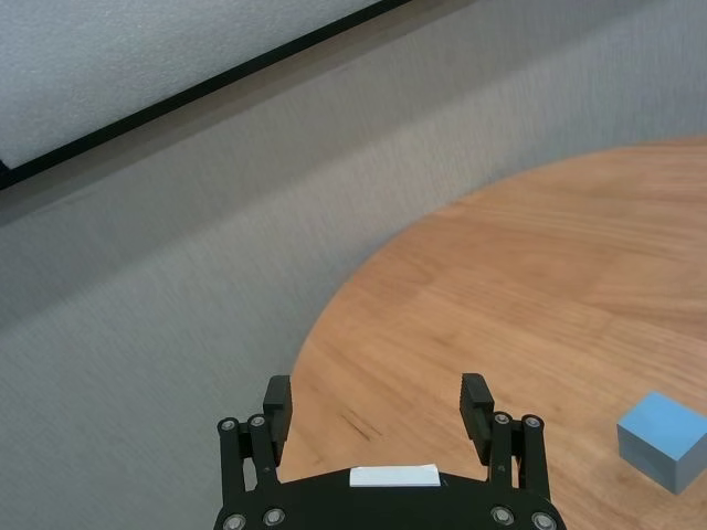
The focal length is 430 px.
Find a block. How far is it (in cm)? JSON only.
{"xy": [661, 433], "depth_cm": 21.4}
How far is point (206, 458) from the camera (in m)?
0.582
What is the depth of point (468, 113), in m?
0.530
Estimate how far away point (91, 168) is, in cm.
40.8
